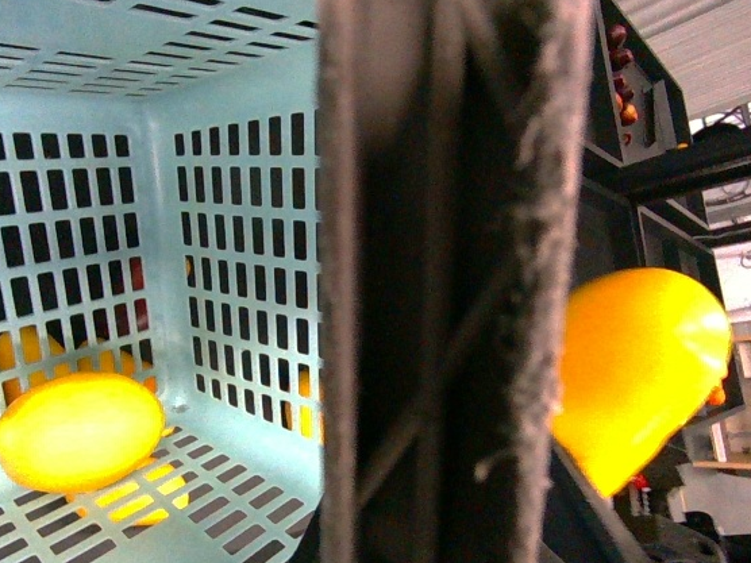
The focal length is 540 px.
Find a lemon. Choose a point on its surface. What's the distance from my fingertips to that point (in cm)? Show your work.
Where the fingertips would meet: at (388, 428), depth ≈ 10.2 cm
Lemon: at (79, 434), depth ≈ 26.9 cm
Ahead = object depth − fingertip depth = 26.9 − 10.2 = 16.7 cm
Right of the fingertips ≈ -14.1 cm
Down from the fingertips ≈ 3.8 cm
Distance = √(ahead² + right² + down²) = √(16.7² + (-14.1)² + 3.8²) = 22.2 cm
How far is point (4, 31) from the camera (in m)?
0.185
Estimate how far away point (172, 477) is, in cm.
31.0
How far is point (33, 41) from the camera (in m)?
0.198
